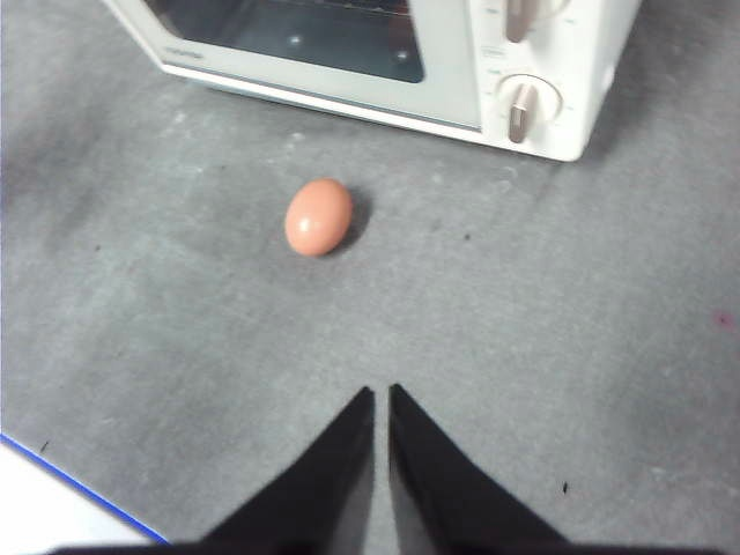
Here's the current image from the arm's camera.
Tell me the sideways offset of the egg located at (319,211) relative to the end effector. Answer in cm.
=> 4.1 left
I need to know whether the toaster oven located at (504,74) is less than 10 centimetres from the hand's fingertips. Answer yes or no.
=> no
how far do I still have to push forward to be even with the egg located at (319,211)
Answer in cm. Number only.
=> 24.0
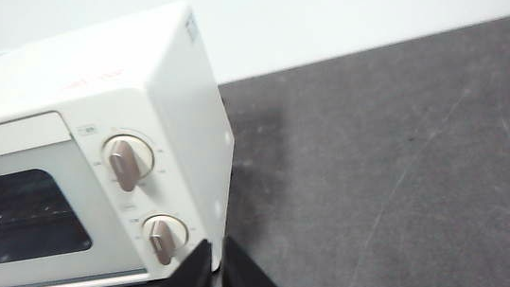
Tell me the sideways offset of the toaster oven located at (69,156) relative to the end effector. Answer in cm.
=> 10.5 left
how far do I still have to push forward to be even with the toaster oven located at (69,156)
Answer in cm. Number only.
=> 18.0
